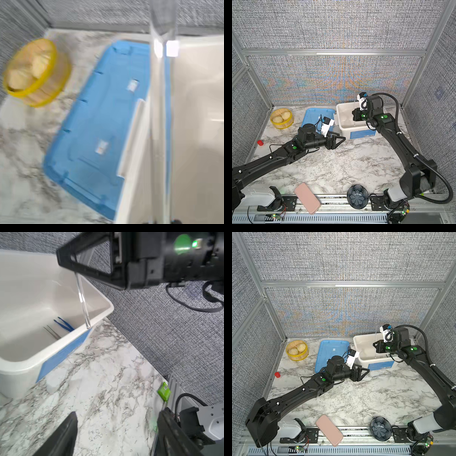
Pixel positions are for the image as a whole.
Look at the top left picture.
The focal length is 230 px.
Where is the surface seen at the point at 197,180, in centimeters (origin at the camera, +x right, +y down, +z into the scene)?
(14.0, 10.4, 35.5)

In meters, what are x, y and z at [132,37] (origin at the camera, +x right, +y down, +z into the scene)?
(0.054, -0.177, 0.575)

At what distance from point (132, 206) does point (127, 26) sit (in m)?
0.50

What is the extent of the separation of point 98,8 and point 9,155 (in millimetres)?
429

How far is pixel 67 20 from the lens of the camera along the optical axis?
2.579 feet

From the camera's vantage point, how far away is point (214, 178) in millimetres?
341

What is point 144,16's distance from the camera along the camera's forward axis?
58.0cm

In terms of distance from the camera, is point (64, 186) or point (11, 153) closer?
point (64, 186)

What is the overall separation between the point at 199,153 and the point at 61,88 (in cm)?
39.1

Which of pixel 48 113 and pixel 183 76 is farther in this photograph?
pixel 48 113

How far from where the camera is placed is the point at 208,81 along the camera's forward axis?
29.9 centimetres

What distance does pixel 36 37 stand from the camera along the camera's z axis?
2.770 feet

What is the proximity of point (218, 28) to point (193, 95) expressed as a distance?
0.790 ft

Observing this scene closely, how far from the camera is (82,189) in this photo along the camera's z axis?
0.46 meters

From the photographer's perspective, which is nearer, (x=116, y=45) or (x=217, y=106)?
(x=217, y=106)

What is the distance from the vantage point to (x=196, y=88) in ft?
1.04

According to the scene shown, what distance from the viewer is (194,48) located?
25.7cm
